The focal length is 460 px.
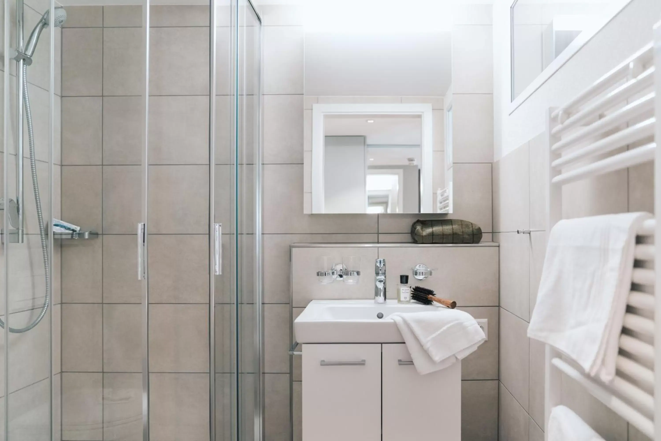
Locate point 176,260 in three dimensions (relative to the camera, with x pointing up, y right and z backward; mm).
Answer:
(-119, -455, -1366)

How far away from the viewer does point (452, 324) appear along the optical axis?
1.67m

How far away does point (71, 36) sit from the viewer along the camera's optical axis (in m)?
1.08

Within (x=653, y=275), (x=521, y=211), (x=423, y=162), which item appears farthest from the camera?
(x=423, y=162)

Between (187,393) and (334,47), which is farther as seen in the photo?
(334,47)

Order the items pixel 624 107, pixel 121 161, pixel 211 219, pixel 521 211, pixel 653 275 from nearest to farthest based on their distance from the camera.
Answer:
pixel 653 275
pixel 624 107
pixel 121 161
pixel 211 219
pixel 521 211

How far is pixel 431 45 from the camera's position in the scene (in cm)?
225

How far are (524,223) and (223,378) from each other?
1265 millimetres

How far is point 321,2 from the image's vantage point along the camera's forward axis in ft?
7.47

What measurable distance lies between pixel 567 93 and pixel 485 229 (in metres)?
0.91

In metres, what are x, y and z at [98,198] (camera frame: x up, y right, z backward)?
(0.05, -0.58, -1.15)

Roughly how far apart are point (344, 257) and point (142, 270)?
106cm

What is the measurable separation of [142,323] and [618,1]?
146cm

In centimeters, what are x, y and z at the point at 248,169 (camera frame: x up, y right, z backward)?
(21, -35, -196)

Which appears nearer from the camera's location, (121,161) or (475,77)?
(121,161)

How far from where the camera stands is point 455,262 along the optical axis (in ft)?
6.97

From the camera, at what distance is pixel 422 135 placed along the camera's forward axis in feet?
7.30

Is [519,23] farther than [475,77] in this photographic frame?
No

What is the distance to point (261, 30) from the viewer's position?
7.47 ft

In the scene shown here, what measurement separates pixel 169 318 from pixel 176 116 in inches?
23.2

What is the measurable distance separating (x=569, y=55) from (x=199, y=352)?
4.79 ft

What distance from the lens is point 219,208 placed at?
61.5 inches

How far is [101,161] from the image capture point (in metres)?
1.15
